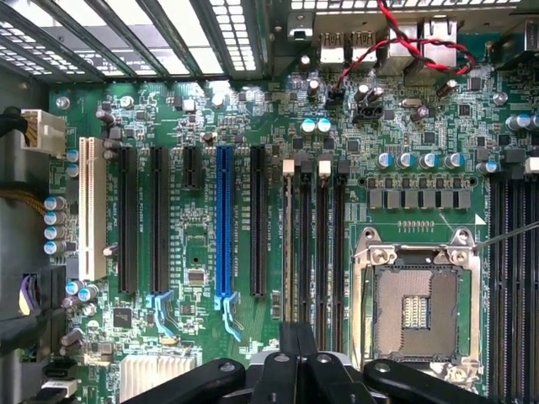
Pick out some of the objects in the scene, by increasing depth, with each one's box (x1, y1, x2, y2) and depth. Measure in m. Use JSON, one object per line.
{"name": "cylindrical capacitor", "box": [436, 79, 458, 98], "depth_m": 0.188}
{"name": "cylindrical capacitor", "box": [410, 106, 429, 123], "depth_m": 0.190}
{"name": "cylindrical capacitor", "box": [366, 87, 384, 103], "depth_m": 0.190}
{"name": "cylindrical capacitor", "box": [476, 161, 498, 175], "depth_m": 0.191}
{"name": "cylindrical capacitor", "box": [505, 114, 531, 132], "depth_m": 0.193}
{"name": "cylindrical capacitor", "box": [444, 152, 464, 169], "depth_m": 0.193}
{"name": "cylindrical capacitor", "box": [419, 153, 436, 169], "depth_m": 0.193}
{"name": "cylindrical capacitor", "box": [396, 152, 414, 169], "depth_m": 0.194}
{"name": "cylindrical capacitor", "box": [316, 118, 331, 136], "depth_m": 0.195}
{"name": "cylindrical capacitor", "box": [301, 119, 316, 135], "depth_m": 0.196}
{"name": "white PCI slot", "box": [78, 138, 107, 281], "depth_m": 0.197}
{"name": "black PCIe slot", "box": [117, 147, 139, 294], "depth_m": 0.201}
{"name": "black PCIe slot", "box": [150, 147, 169, 293], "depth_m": 0.201}
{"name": "cylindrical capacitor", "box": [95, 109, 115, 125], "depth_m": 0.202}
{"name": "black PCIe slot", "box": [250, 146, 268, 298], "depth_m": 0.203}
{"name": "cylindrical capacitor", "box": [65, 279, 85, 296], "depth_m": 0.203}
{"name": "cylindrical capacitor", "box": [44, 196, 67, 210], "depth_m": 0.204}
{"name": "cylindrical capacitor", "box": [44, 226, 66, 240], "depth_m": 0.204}
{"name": "cylindrical capacitor", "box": [77, 284, 99, 302], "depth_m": 0.204}
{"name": "cylindrical capacitor", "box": [61, 328, 83, 347], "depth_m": 0.207}

